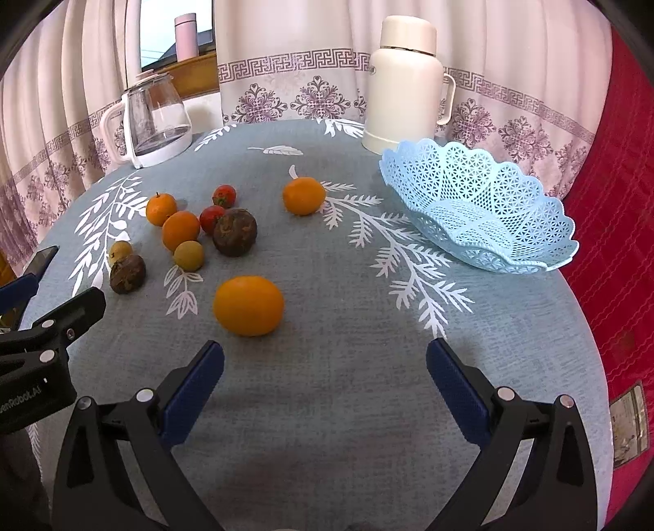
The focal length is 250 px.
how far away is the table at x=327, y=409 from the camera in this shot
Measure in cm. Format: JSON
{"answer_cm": 12.1}
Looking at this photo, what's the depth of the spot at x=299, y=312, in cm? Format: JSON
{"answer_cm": 16.6}
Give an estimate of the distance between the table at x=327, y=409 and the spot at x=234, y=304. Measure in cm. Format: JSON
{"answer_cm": 7.8}
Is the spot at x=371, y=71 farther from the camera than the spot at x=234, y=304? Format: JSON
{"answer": true}
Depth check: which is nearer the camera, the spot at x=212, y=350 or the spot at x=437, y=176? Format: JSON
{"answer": "spot at x=212, y=350"}
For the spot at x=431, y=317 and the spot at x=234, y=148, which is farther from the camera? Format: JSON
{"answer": "spot at x=234, y=148"}
